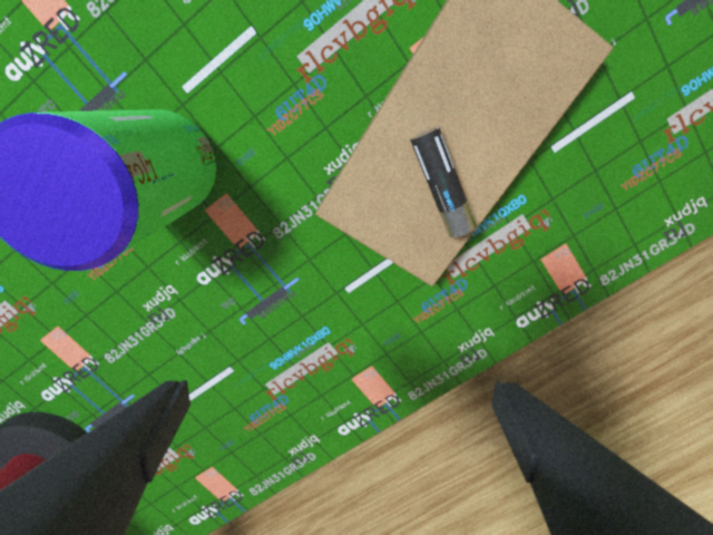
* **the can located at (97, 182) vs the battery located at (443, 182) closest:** the can
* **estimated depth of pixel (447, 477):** 39.6cm
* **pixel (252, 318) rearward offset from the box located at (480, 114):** 7.2cm
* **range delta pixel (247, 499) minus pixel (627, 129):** 10.8cm
